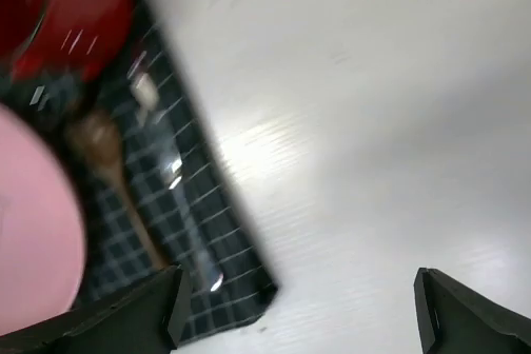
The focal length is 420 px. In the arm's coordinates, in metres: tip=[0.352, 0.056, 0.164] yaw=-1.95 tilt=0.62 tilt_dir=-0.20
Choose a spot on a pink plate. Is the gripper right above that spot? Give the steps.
Pink plate: at (27, 230)
Where the gripper would land: (337, 196)
Offset right in the picture ~ -0.244 m
Offset up in the picture ~ -0.031 m
Picture right, in the arm's axes = (cos(yaw), sin(yaw)) = (cos(-1.95), sin(-1.95)) = (-0.370, -0.929)
Picture up, in the arm's axes = (-sin(yaw), cos(yaw)) = (0.929, -0.370)
Move = offset right * picture right + offset up * picture up = -0.244 * (-0.370, -0.929) + (-0.031) * (0.929, -0.370) = (0.061, 0.238) m
New position = tip + move = (0.352, 0.056) + (0.061, 0.238) = (0.413, 0.294) m
Distance to move = sqrt(0.061**2 + 0.238**2) = 0.246 m
Lined up (within 0.02 m)? 0.246 >= 0.02, so no
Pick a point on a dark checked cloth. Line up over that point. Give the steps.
Dark checked cloth: at (119, 261)
Where the gripper would land: (337, 196)
Offset right in the picture ~ -0.167 m
Offset up in the picture ~ -0.053 m
Picture right, in the arm's axes = (cos(yaw), sin(yaw)) = (cos(-1.95), sin(-1.95)) = (-0.370, -0.929)
Picture up, in the arm's axes = (-sin(yaw), cos(yaw)) = (0.929, -0.370)
Move = offset right * picture right + offset up * picture up = -0.167 * (-0.370, -0.929) + (-0.053) * (0.929, -0.370) = (0.013, 0.175) m
New position = tip + move = (0.352, 0.056) + (0.013, 0.175) = (0.365, 0.231) m
Distance to move = sqrt(0.013**2 + 0.175**2) = 0.175 m
Lined up before moving (within 0.02 m)? 0.175 >= 0.02, so no
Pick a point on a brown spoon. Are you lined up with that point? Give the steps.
Brown spoon: at (93, 133)
Where the gripper would land: (337, 196)
Offset right in the picture ~ -0.174 m
Offset up in the picture ~ 0.045 m
Picture right, in the arm's axes = (cos(yaw), sin(yaw)) = (cos(-1.95), sin(-1.95)) = (-0.370, -0.929)
Picture up, in the arm's axes = (-sin(yaw), cos(yaw)) = (0.929, -0.370)
Move = offset right * picture right + offset up * picture up = -0.174 * (-0.370, -0.929) + 0.045 * (0.929, -0.370) = (0.106, 0.145) m
New position = tip + move = (0.352, 0.056) + (0.106, 0.145) = (0.458, 0.201) m
Distance to move = sqrt(0.106**2 + 0.145**2) = 0.180 m
Lined up (within 0.02 m)? 0.180 >= 0.02, so no
